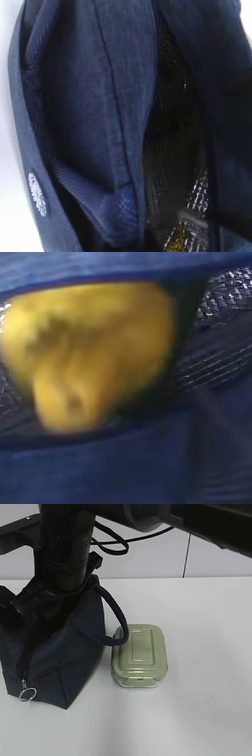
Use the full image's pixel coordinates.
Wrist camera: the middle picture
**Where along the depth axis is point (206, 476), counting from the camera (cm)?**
Its depth is about 12.5 cm.

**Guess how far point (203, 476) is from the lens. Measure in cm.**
I'd estimate 12.4 cm.

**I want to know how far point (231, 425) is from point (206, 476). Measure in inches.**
I'd say 0.9 in.

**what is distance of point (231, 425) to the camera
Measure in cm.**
About 10.6 cm from the camera.

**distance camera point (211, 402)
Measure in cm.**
About 12.0 cm.

